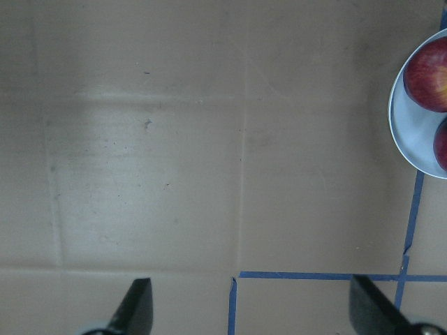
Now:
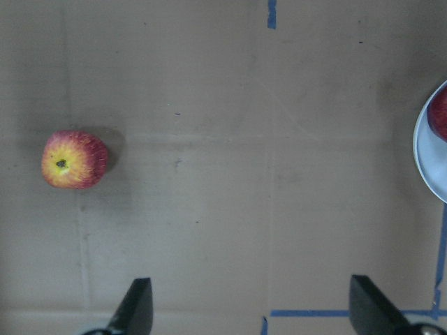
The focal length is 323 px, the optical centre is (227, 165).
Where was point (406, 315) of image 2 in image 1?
[375, 279]
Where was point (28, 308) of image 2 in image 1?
[3, 265]
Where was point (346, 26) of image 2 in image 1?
out of view
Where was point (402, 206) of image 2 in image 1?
[375, 173]
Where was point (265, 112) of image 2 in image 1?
[237, 72]
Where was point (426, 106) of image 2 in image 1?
[403, 68]
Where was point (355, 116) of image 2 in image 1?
[330, 79]
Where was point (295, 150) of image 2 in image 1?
[267, 113]
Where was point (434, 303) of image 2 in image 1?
[401, 269]
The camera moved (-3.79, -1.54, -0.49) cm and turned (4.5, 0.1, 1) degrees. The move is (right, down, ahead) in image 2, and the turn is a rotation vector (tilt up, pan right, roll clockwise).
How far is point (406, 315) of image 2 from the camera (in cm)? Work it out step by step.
Match in image 1: (375, 279)
Lens distortion: small
With the camera's turn undone = (375, 279) rotated by (-4.5, -0.1, -1) degrees = (381, 306)
Shift in x = 381 - 406 = -25 px
Pixels from centre = 381 - 227 = 154 px
Depth = (focal length * move right - pixels from centre * move ahead) / shift = (323 * (-3.79) - 154 * (-0.49)) / (-25) = (-1224.17 - (-75.46)) / (-25) = -1148.71 / (-25) = 45.9 cm
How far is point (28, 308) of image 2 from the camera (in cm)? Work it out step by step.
Match in image 1: (3, 265)
Lens distortion: small
With the camera's turn undone = (3, 265) rotated by (-4.5, -0.1, -1) degrees = (-2, 298)
Shift in x = -2 - 28 = -30 px
Pixels from centre = -2 - 227 = -229 px
Depth = (focal length * move right - pixels from centre * move ahead) / shift = (323 * (-3.79) - (-229) * (-0.49)) / (-30) = (-1224.17 - 112.21) / (-30) = -1336.38 / (-30) = 44.5 cm
